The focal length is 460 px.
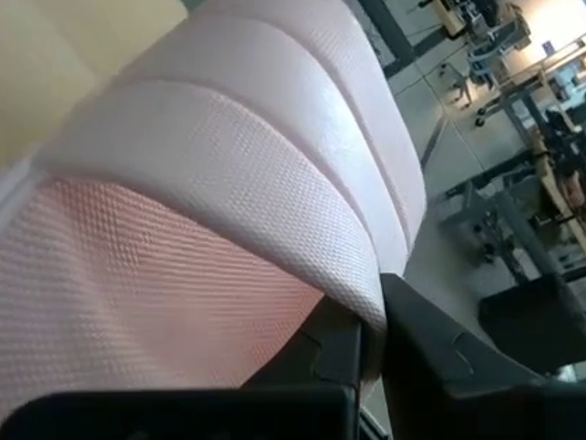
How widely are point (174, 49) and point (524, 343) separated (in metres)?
3.272

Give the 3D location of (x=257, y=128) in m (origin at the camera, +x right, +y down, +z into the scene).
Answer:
(-0.007, -0.018, 0.089)

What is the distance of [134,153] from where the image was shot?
8.1 centimetres

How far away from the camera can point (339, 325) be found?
0.252 ft

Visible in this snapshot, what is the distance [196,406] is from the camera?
3.5 cm

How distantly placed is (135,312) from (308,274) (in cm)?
5.4

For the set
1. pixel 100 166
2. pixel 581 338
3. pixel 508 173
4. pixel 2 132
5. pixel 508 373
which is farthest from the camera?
pixel 508 173

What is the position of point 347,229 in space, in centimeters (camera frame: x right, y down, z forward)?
(1.1, 0.2, 9.2)

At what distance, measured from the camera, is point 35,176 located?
0.279ft

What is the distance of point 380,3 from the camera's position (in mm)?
2652

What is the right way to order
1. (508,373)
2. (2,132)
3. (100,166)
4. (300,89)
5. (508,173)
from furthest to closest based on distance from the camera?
(508,173) > (2,132) > (300,89) > (100,166) > (508,373)

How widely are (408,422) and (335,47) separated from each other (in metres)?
0.088

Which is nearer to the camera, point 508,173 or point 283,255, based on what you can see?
point 283,255

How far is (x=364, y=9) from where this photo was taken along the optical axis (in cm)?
269.1

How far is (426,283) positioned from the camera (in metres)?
2.712

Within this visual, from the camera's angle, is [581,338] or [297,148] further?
[581,338]

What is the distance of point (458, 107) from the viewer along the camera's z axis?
4270 mm

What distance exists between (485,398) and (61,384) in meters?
0.085

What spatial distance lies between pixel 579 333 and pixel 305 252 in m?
3.181

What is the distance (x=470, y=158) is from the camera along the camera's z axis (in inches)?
163.52

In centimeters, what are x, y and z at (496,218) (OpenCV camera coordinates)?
(149.9, -1.0, 322.6)

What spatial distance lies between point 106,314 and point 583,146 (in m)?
3.572

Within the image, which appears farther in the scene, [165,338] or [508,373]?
[165,338]
